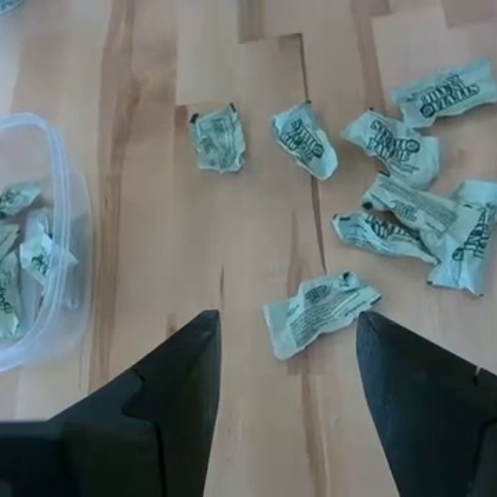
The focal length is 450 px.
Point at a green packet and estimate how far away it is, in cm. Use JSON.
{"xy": [461, 89], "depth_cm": 24.3}
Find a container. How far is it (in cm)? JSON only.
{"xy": [7, 152], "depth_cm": 31.3}
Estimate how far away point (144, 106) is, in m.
0.300
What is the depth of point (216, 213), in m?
0.258
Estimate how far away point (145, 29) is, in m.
0.326
